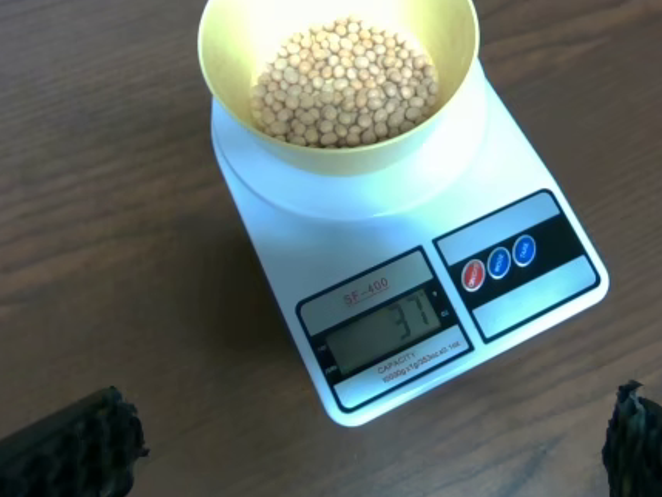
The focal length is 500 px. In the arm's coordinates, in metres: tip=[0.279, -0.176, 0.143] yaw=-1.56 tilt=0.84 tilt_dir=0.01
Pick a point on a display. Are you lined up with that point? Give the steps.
Display: pixel (389, 324)
Going straight down, the gripper lands at: (373, 441)
Gap right in the picture: about 0.008 m
Gap up in the picture: about 0.051 m
Picture right, in the arm's axes = (cos(yaw), sin(yaw)) = (cos(-1.56), sin(-1.56)) = (0.011, -1.000)
Picture up, in the arm's axes = (-sin(yaw), cos(yaw)) = (1.000, 0.011)
Move = gap right * picture right + gap up * picture up = 0.008 * (0.011, -1.000) + 0.051 * (1.000, 0.011) = (0.051, -0.007) m
New position = tip + move = (0.279, -0.176) + (0.051, -0.007) = (0.330, -0.183) m
Length of the move = sqrt(0.051^2 + (-0.007)^2) = 0.051 m
Lined up (within 0.02 m)? 0.051 >= 0.02, so no
